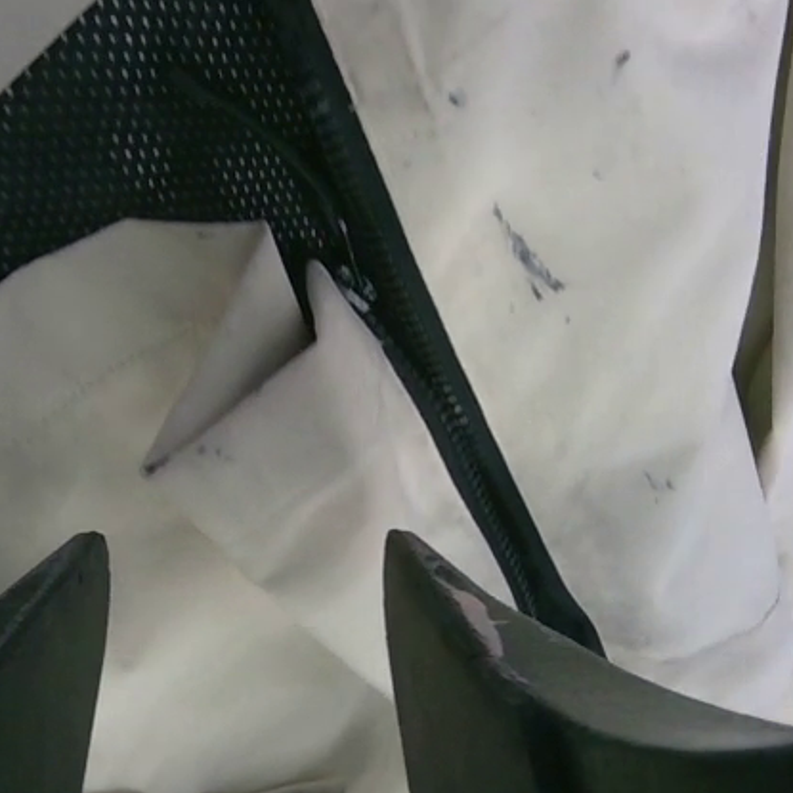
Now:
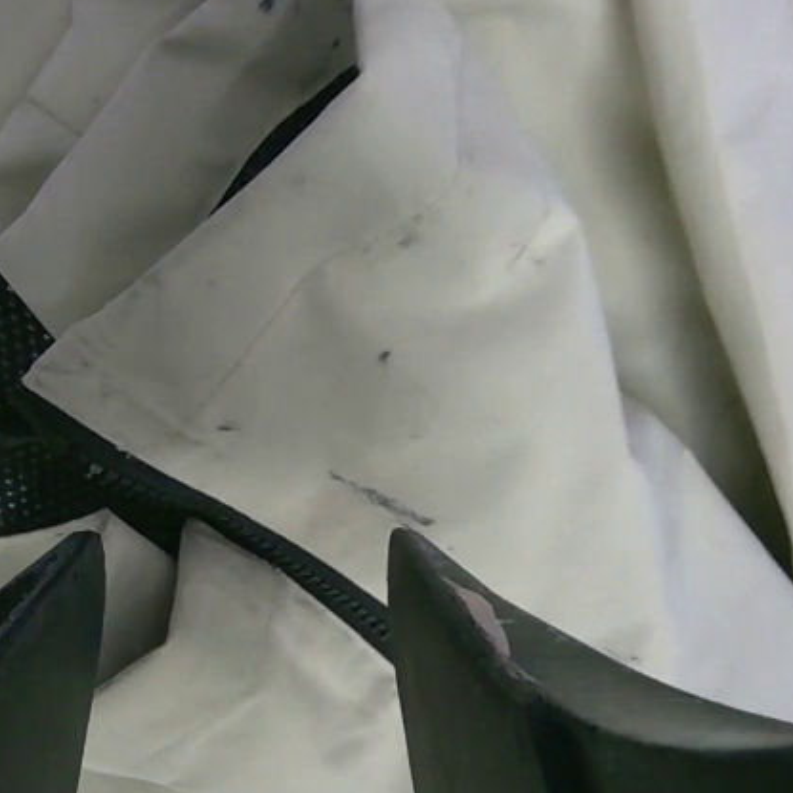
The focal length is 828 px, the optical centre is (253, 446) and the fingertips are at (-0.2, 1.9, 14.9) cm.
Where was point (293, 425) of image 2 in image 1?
[493, 131]
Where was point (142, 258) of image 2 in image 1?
out of view
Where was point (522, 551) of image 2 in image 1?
[633, 332]
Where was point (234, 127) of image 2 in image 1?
out of view
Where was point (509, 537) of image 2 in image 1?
[626, 314]
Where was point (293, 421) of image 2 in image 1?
[495, 126]
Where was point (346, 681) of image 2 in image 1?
[420, 493]
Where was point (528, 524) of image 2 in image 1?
[648, 304]
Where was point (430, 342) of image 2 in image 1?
[661, 59]
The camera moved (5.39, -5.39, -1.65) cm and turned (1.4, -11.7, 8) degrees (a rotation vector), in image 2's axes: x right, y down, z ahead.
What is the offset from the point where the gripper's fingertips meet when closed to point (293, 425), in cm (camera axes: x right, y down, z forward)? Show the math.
In image 1: (493, 131)
Lens distortion: small
With the camera's turn undone = (493, 131) rotated by (-1.4, 11.7, -8) degrees = (636, 85)
Parallax in x = 636 − 293 = 343 px
Pixels from centre = 636 − 253 = 383 px
Depth = (focal length × move right − pixels from centre × move ahead) / parallax = (828 × 5.39 − 383 × (-1.65)) / 343 = (4462.92 − (-631.95)) / 343 = 5094.87 / 343 = 14.9 cm
Right of the camera = (x − centre x) × depth / focal length = (293 − 253) × 14.9 / 828 = 0.7 cm
Down from the camera = (y − centre y) × depth / focal length = (425 − 446) × 14.9 / 828 = -0.4 cm
From the fingertips = (right, down, depth) − fingertips = (0.7, -0.4, 14.9) − (-0.2, 1.9, 14.9) = (0.9, -2.3, 0.0) cm
If I closed now, would that point be between the fingertips? no
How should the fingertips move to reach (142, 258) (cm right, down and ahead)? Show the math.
In image 1: out of view, so can't triangulate
Estimated depth ≈ 13.1 cm
Right of the camera = (x − centre x) × depth / focal length = (142 − 253) × 13.1 / 828 = -1.8 cm
Down from the camera = (y − centre y) × depth / focal length = (258 − 446) × 13.1 / 828 = -3.0 cm
From the fingertips = (right, down, depth) − fingertips = (-1.8, -3.0, 13.1) − (-0.2, 1.9, 14.9) = (-1.6, -4.9, -1.8) cm
If I closed now, would that point be between the fingertips? no
